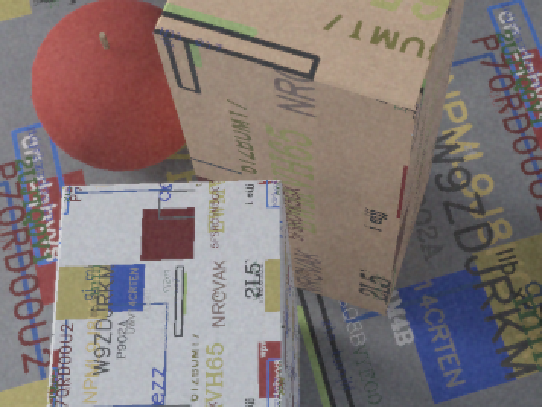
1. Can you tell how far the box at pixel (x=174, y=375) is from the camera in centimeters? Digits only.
31
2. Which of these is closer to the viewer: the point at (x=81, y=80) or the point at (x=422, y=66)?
point at (x=422, y=66)
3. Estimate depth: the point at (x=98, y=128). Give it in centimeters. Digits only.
46
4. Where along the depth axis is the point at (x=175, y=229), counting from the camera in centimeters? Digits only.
33
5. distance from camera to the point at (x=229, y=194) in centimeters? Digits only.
33
